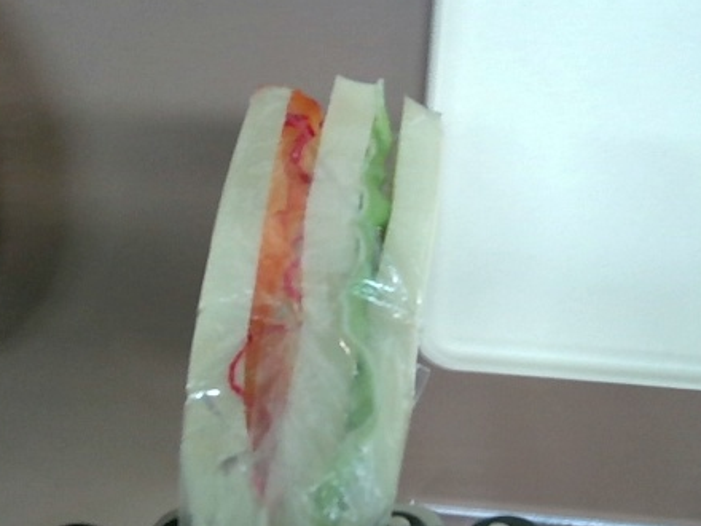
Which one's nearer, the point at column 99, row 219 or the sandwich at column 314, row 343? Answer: The sandwich at column 314, row 343
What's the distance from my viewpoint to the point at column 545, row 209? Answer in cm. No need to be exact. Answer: About 36 centimeters
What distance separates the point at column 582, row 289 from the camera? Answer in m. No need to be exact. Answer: About 0.37 meters
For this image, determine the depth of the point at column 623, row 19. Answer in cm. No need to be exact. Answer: About 32 centimeters
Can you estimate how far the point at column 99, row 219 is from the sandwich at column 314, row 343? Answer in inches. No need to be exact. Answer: About 13 inches
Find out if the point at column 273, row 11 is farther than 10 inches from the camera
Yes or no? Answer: Yes
